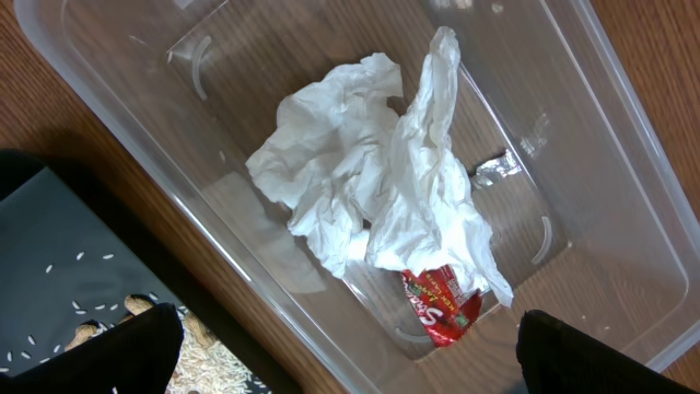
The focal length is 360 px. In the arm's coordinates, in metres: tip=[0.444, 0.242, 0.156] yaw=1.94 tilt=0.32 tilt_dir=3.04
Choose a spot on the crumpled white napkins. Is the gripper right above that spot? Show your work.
Crumpled white napkins: at (372, 208)
Where the gripper would land: (321, 219)
Error right in the picture: about 0.027 m
Error up in the picture: about 0.010 m
Picture right, in the arm's axes = (cos(yaw), sin(yaw)) = (cos(1.94), sin(1.94)) = (-0.361, 0.933)
Picture up, in the arm's axes = (-sin(yaw), cos(yaw)) = (-0.933, -0.361)
Move = error right * picture right + error up * picture up = 0.027 * (-0.361, 0.933) + 0.010 * (-0.933, -0.361) = (-0.019, 0.022) m
New position = tip + move = (0.444, 0.242) + (-0.019, 0.022) = (0.425, 0.264) m
Length of the move = sqrt((-0.019)^2 + 0.022^2) = 0.029 m
Lined up (within 0.02 m)? 0.029 >= 0.02, so no
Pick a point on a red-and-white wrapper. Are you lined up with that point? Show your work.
Red-and-white wrapper: at (444, 309)
Where the gripper would land: (321, 219)
Error right in the picture: about 0.074 m
Error up in the picture: about -0.055 m
Picture right, in the arm's axes = (cos(yaw), sin(yaw)) = (cos(1.94), sin(1.94)) = (-0.361, 0.933)
Picture up, in the arm's axes = (-sin(yaw), cos(yaw)) = (-0.933, -0.361)
Move = error right * picture right + error up * picture up = 0.074 * (-0.361, 0.933) + (-0.055) * (-0.933, -0.361) = (0.025, 0.089) m
New position = tip + move = (0.444, 0.242) + (0.025, 0.089) = (0.469, 0.331) m
Length of the move = sqrt(0.025^2 + 0.089^2) = 0.092 m
Lined up (within 0.02 m)? 0.092 >= 0.02, so no
